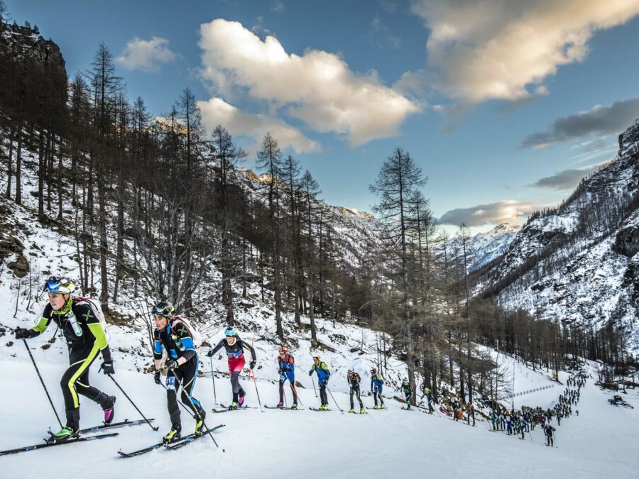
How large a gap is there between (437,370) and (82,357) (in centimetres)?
2514

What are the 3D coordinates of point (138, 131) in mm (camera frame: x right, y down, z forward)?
(-18240, -10854, 33364)

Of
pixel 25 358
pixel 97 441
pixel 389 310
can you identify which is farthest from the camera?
pixel 389 310

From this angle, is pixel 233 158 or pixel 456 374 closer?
pixel 233 158

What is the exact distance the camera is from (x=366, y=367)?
92.0 feet

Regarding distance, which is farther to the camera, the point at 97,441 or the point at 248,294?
the point at 248,294

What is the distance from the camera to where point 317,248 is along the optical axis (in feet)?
109

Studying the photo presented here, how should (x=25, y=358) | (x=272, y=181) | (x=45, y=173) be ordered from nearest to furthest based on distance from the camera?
(x=25, y=358), (x=272, y=181), (x=45, y=173)

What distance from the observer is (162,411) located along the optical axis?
8.48m

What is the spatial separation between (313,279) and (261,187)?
1089 cm

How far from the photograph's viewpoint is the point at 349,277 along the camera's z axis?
54905 mm

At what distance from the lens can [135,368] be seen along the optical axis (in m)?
15.0

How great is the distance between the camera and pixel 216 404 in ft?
34.3

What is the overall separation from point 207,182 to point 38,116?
21929 millimetres

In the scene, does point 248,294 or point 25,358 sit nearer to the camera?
point 25,358

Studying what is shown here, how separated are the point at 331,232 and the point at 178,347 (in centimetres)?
3014

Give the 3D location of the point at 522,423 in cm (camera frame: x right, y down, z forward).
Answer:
(1679, 1524, 2858)

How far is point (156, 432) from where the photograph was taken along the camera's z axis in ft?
21.9

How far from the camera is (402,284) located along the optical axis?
67.2 ft

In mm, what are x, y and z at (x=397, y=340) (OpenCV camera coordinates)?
(4627, 6015, 20333)

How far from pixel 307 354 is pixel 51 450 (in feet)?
69.1

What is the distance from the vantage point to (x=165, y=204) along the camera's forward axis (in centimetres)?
1305

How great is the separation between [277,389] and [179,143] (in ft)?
55.8
